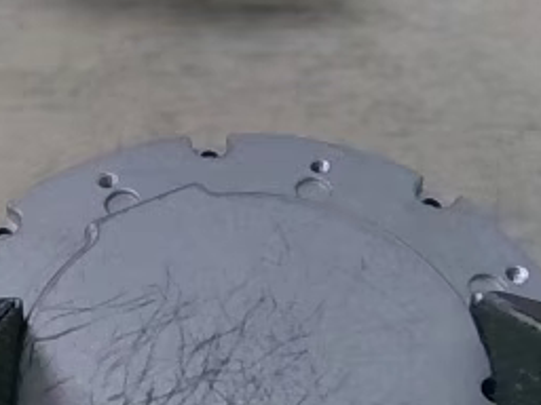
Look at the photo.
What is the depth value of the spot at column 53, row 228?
Roughly 115 millimeters.
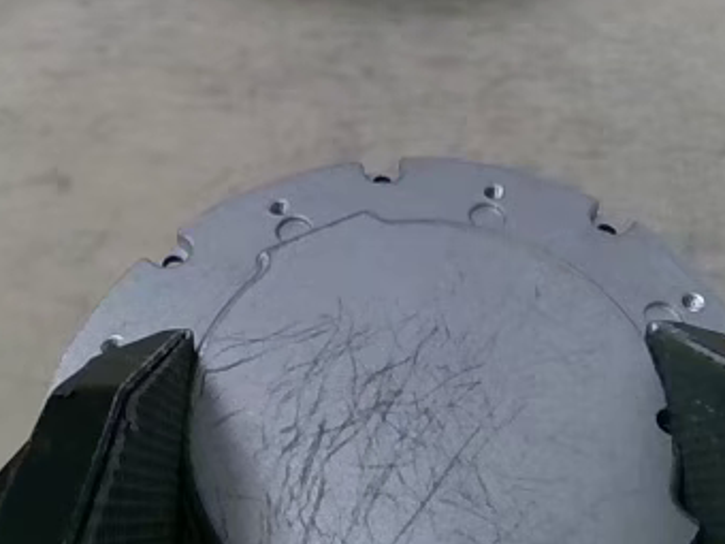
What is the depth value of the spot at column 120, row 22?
Roughly 218 millimeters.
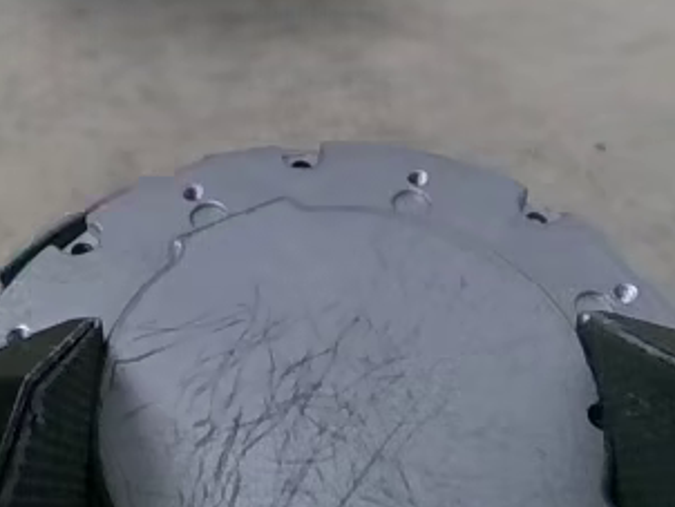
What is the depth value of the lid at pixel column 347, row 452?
Roughly 95 millimeters.
